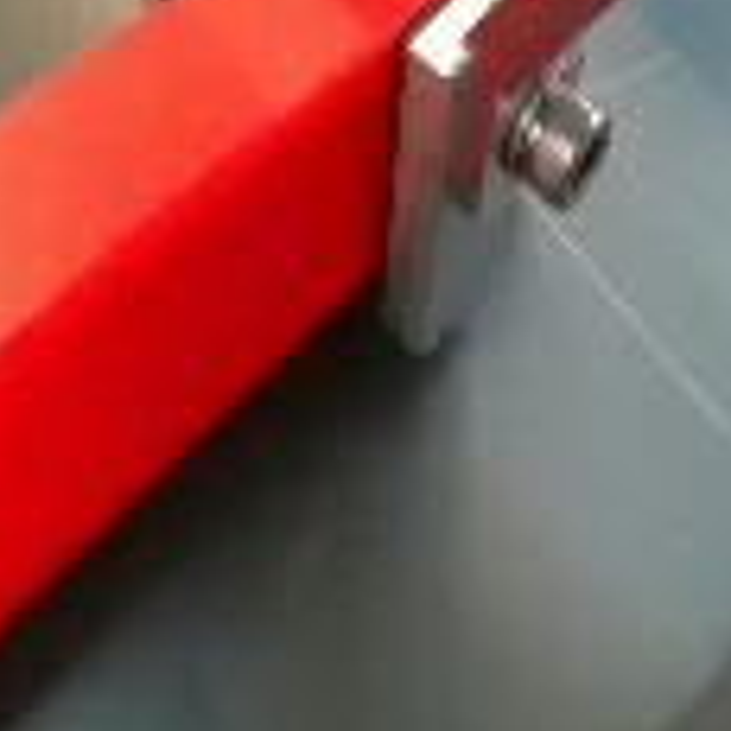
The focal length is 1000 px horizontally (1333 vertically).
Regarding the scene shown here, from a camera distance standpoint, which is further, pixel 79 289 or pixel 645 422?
pixel 645 422

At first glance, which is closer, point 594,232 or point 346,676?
point 346,676

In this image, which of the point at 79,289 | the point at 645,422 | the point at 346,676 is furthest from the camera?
the point at 645,422

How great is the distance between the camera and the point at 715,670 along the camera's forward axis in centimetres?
13.6

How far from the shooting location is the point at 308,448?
140 mm

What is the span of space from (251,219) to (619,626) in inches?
2.52

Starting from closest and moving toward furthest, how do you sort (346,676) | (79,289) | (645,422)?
(79,289)
(346,676)
(645,422)

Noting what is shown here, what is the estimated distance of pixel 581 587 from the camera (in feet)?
0.452

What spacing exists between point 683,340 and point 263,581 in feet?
0.245

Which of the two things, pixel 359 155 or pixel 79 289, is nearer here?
pixel 79 289

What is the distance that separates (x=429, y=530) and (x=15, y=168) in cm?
6.5

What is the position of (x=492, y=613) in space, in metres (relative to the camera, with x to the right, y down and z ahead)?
(0.017, 0.025, 0.134)

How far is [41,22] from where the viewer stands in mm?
169

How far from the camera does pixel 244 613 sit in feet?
0.417

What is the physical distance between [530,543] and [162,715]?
0.175 ft

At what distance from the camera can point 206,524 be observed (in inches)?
5.18

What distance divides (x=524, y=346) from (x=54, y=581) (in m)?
0.075

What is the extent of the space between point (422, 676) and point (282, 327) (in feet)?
0.127

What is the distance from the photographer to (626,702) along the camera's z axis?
131 mm

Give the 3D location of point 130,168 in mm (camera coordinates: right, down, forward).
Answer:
(-27, -17, 113)

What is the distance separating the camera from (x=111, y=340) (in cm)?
11.0

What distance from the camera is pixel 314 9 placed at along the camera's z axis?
129mm

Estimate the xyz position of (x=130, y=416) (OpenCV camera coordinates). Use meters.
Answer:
(-0.028, 0.005, 0.117)
